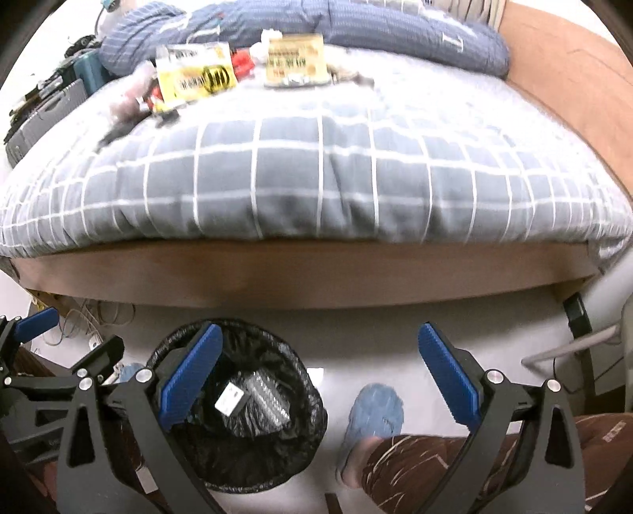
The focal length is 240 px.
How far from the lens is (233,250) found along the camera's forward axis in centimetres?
23.5

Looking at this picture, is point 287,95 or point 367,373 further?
point 367,373

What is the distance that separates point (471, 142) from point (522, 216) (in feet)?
0.31

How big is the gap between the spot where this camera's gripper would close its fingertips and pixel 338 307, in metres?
0.24

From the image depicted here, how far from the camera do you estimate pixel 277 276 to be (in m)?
0.28

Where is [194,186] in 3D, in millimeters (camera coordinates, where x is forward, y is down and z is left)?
(162, -54, 98)

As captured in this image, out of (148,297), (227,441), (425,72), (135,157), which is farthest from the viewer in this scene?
(425,72)

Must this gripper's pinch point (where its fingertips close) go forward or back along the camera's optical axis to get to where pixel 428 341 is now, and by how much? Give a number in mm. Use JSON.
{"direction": "back", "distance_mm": 30}

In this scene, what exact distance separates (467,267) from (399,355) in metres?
0.35

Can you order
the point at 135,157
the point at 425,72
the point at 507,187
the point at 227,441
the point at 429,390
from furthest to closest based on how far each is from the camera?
the point at 429,390 > the point at 425,72 > the point at 227,441 > the point at 507,187 > the point at 135,157

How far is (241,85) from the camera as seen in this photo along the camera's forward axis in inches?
9.85

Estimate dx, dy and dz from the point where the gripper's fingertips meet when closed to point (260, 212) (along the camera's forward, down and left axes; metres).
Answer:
(0.043, -0.070, 0.046)

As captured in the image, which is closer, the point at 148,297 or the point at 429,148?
the point at 429,148

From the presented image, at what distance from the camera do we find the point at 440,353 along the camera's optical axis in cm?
8.6

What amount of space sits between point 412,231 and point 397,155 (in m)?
0.07

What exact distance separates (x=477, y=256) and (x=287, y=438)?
399mm

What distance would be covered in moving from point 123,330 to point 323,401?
623 mm

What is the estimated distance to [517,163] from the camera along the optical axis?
0.19m

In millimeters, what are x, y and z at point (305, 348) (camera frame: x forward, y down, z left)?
(565, 220, 41)

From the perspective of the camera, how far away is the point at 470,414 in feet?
0.18

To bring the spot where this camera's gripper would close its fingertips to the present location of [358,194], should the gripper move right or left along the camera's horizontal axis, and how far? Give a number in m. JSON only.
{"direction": "right", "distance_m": 0.026}

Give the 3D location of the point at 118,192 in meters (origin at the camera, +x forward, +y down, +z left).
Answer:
(0.155, -0.058, 0.181)

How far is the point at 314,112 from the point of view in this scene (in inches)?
6.98

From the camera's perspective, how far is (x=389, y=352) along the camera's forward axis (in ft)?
1.86

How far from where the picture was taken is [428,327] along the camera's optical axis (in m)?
0.10

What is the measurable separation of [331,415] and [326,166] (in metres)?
0.53

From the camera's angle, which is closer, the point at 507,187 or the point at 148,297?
the point at 507,187
